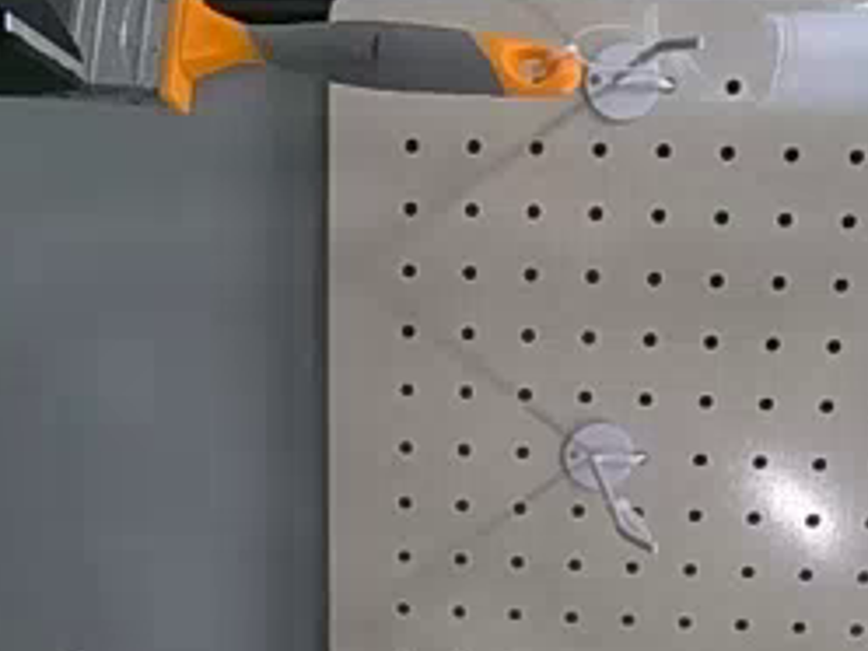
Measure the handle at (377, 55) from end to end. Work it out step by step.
Real size ≈ 11.4 cm
Edges: (256, 48), (580, 68)
Apparent size = sqrt((580 - 256)^2 + (68 - 48)^2) = 325 px
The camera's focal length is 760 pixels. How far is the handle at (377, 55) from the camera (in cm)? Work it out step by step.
Distance from the camera = focal length * real size / apparent size = 760 * 11.4 / 325 = 26.7 cm
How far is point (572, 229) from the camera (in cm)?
35.6
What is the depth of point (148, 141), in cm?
39.0
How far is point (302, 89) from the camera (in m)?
0.380
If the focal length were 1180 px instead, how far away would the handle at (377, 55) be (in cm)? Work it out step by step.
Distance from the camera = focal length * real size / apparent size = 1180 * 11.4 / 325 = 41.4 cm
